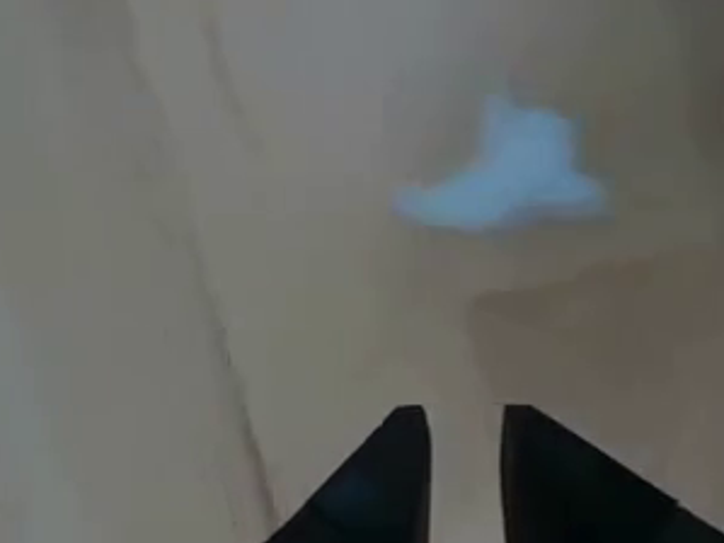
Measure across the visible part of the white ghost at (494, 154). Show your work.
Real size ≈ 2.2 cm
Endpoints: (486, 101), (505, 225)
Apparent size = √((505 - 486)² + (225 - 101)²) = 125 px
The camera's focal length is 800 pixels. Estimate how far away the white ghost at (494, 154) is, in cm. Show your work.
Distance = focal length × real size / apparent size = 800 × 2.2 / 125 = 14.1 cm
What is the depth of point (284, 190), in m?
0.145
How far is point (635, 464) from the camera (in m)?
0.148
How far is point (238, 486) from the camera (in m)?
0.158
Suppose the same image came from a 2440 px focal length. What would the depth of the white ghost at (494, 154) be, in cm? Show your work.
Distance = focal length × real size / apparent size = 2440 × 2.2 / 125 = 42.9 cm
